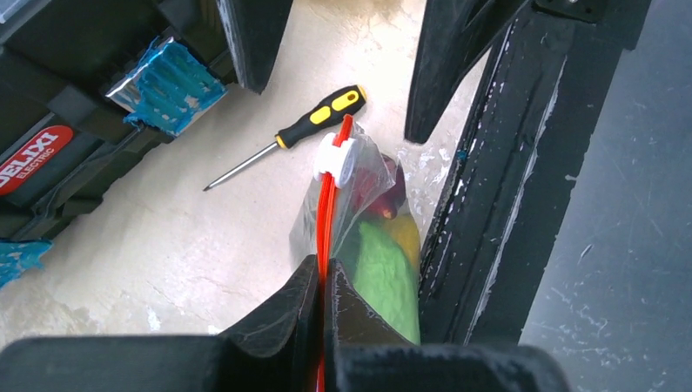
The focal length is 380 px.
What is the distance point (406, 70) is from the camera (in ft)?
1.329

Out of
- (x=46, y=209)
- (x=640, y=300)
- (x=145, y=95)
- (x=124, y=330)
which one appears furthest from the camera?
(x=124, y=330)

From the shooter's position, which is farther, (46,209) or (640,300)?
(640,300)

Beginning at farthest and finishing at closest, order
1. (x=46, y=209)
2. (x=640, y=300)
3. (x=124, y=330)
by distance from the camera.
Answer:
(x=124, y=330) > (x=640, y=300) > (x=46, y=209)

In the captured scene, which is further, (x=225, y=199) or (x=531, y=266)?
(x=225, y=199)

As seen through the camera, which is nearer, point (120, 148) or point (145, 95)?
point (145, 95)

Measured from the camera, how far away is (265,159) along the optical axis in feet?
1.338

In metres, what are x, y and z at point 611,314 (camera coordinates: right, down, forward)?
(0.265, 0.118, 0.370)

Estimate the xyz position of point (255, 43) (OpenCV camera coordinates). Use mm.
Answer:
(-35, -58, 144)

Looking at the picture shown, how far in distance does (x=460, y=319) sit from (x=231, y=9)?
35.2 cm

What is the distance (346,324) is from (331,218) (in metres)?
0.043

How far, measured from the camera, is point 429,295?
387 millimetres

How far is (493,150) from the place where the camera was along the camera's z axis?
39.1 centimetres

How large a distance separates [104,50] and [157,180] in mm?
184

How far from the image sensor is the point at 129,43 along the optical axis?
0.862ft

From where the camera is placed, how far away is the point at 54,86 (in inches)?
9.57

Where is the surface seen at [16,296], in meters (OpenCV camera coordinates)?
(-0.373, 0.113, 0.416)

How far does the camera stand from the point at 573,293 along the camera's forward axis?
37.4 cm

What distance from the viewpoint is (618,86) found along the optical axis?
15.08 inches

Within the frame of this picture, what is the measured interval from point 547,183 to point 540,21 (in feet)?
0.563

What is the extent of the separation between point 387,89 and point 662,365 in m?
0.389

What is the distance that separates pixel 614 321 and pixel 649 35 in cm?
29.2

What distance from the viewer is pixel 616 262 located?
373 millimetres
